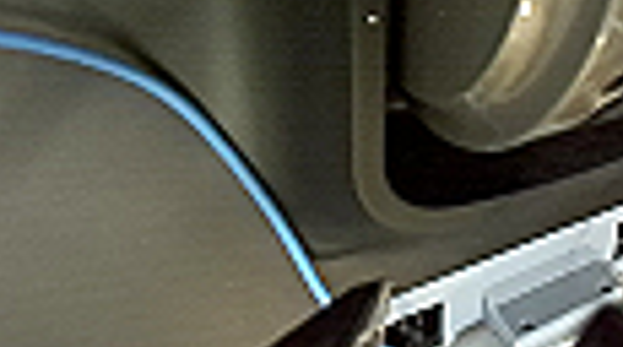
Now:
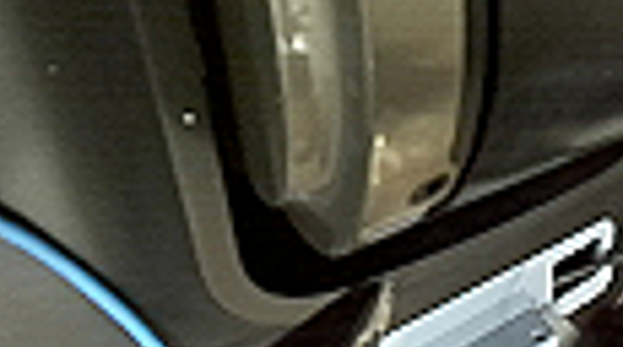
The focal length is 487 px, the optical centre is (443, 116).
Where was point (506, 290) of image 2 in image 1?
[575, 241]
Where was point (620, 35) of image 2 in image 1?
out of view
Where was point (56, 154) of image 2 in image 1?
[236, 49]
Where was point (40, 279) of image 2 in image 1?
[206, 163]
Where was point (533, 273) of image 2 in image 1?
[599, 230]
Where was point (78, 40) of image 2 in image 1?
out of view
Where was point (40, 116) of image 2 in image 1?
[228, 11]
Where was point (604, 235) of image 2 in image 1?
out of view
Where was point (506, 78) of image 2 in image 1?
out of view
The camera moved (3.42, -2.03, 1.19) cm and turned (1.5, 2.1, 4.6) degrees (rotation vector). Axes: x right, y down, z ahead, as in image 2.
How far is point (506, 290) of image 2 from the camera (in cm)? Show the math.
Same point in image 1: (575, 241)
Lens distortion: small
With the camera's turn undone = (575, 241) rotated by (-1.5, -2.1, -4.6) degrees = (567, 243)
Disparity in x = 567 − 506 = 61 px
Pixels from centre = 567 − 443 = 124 px
Depth = (focal length × move right − pixels from centre × move ahead) ÷ disparity = (487 × 3.42 − 124 × 1.19) ÷ 61 = (1665.54 − 147.56) ÷ 61 = 1517.98 ÷ 61 = 24.9 cm
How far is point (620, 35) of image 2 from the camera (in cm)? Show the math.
Same point in image 1: out of view, so can't triangulate
Estimated depth ≈ 9.4 cm
